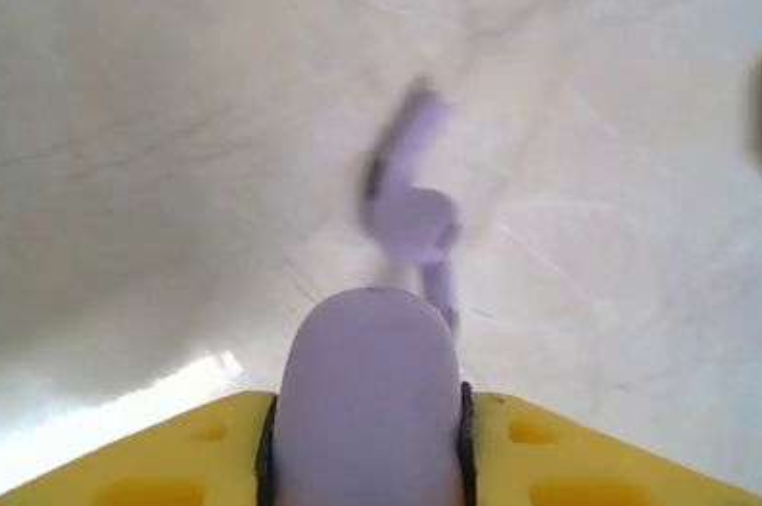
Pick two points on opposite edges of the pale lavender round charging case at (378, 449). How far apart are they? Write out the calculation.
Physical size ≈ 1.7 cm
Edge pixels: (273, 449), (455, 449)
Size in pixels = 455 − 273 = 182 px
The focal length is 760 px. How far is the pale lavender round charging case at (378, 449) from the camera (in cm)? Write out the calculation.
Distance from the camera = focal length × physical size / size in pixels = 760 × 1.7 / 182 = 7.1 cm
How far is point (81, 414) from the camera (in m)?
0.110
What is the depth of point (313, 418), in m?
0.072
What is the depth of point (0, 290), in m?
0.100
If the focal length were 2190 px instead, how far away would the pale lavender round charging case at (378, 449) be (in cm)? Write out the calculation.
Distance from the camera = focal length × physical size / size in pixels = 2190 × 1.7 / 182 = 20.5 cm
